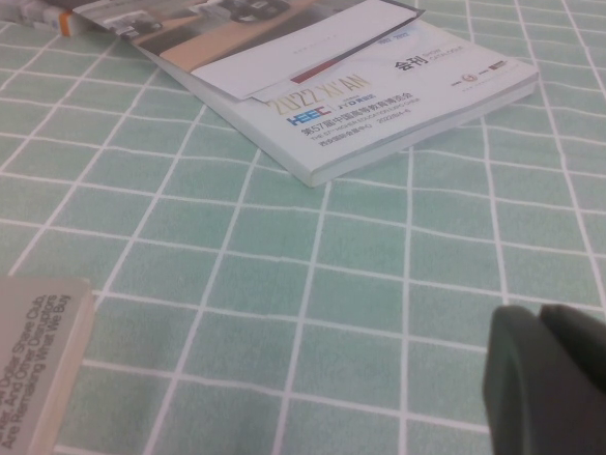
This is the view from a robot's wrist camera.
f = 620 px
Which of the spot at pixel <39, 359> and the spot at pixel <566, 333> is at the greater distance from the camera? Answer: spot at pixel <39, 359>
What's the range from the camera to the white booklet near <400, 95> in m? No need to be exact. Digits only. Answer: 0.43
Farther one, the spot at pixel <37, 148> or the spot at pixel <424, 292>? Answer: spot at pixel <37, 148>
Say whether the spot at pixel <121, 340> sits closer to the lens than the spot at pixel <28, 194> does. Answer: yes
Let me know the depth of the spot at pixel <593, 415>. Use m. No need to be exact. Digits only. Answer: 0.08
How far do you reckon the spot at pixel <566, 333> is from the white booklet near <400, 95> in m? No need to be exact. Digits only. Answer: 0.35
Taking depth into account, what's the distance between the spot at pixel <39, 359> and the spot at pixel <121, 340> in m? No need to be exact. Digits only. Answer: 0.04
